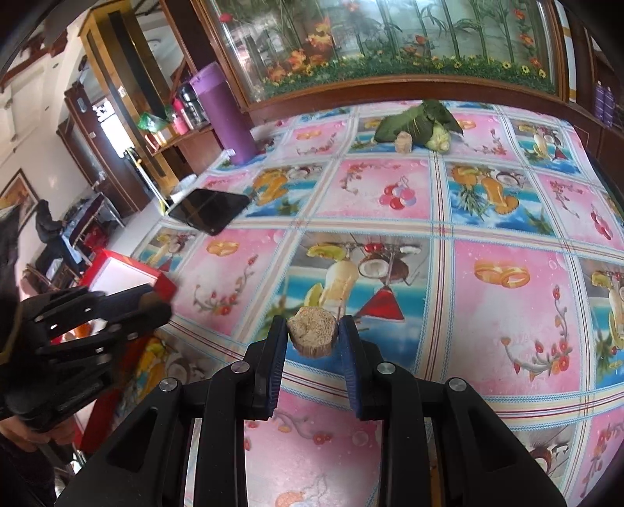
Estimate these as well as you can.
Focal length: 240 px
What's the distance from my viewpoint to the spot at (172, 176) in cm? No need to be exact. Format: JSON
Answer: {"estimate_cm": 186}
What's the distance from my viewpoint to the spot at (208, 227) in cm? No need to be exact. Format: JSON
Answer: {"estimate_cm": 30}
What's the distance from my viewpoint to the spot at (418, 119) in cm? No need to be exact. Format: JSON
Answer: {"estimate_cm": 27}
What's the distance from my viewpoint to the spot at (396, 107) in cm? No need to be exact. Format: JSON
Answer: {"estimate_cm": 37}
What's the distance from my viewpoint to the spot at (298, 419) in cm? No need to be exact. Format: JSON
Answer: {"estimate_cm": 13}
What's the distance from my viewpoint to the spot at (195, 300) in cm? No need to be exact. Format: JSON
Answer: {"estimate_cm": 23}
